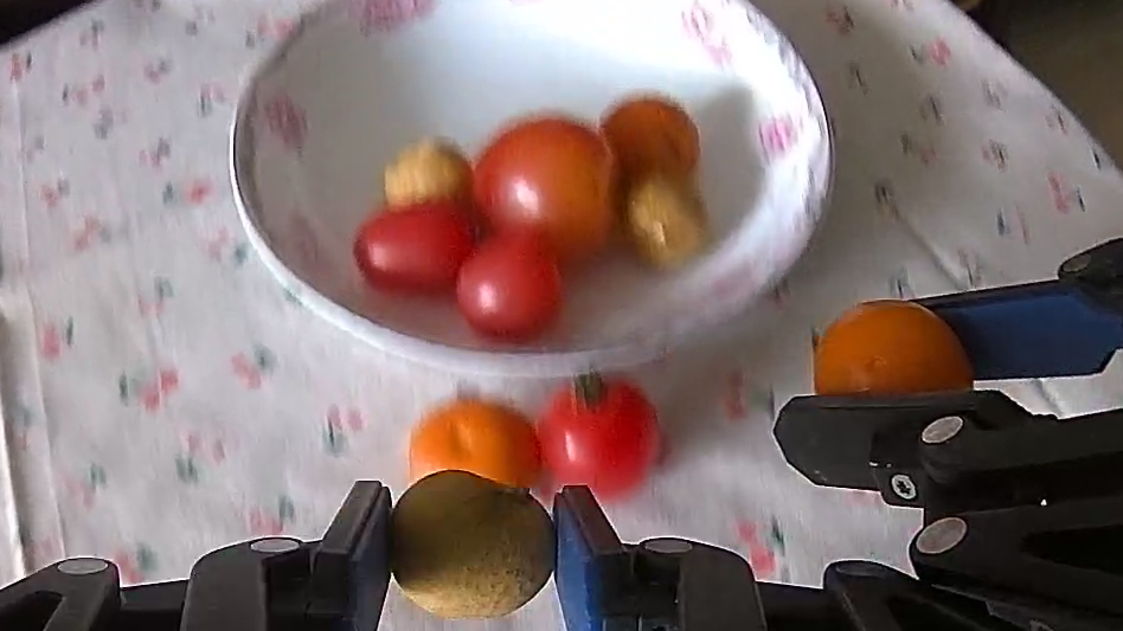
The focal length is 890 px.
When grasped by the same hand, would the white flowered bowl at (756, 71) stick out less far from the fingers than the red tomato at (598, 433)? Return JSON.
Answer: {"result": "no"}
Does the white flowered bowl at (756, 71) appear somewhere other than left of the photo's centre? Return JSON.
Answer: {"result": "yes"}
